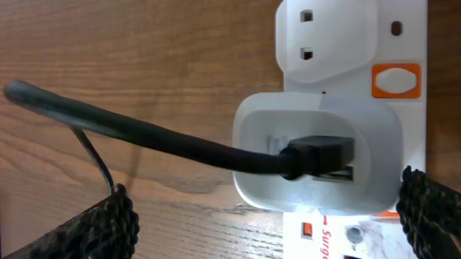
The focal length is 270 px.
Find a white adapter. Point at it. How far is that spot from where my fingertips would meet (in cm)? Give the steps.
Where the fingertips would meet: pixel (256, 207), depth ≈ 9.5 cm
White adapter: pixel (352, 16), depth ≈ 12.2 cm
Forward = object depth - fingertip depth = 12.2 - 9.5 = 2.7 cm
Right of the fingertips ≈ 4.4 cm
Down from the fingertips ≈ -7.7 cm
Distance = √(forward² + right² + down²) = √(2.7² + 4.4² + (-7.7)²) = 9.3 cm
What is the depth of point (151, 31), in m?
0.207
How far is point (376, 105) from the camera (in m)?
0.099
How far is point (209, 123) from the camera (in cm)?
18.7
